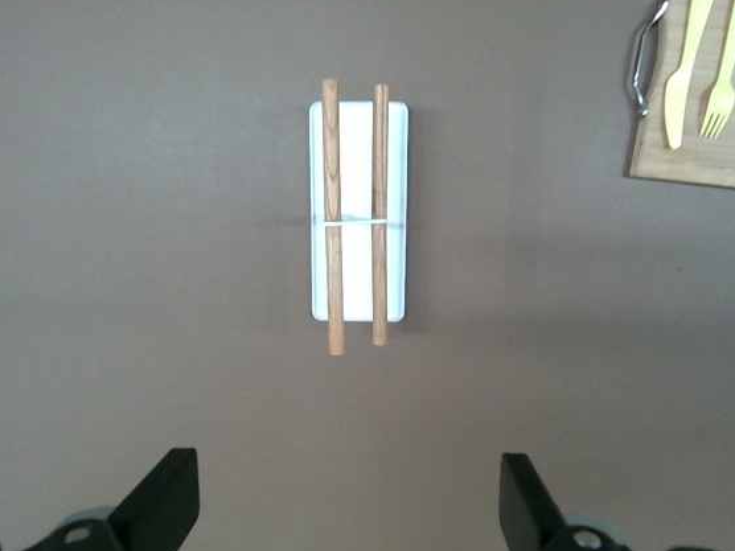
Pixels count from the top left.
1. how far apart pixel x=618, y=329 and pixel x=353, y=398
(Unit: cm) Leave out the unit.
32.0
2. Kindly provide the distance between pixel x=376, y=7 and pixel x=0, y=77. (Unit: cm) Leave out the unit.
41.2
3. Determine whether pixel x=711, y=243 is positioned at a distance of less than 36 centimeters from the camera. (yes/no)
no
